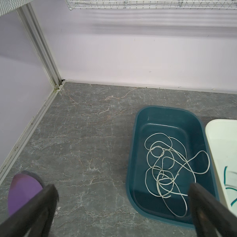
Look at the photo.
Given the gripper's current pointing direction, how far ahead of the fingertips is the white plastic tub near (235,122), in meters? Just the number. 0.224
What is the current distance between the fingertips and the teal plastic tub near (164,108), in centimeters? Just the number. 30.3
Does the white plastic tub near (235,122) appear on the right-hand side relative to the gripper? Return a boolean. true
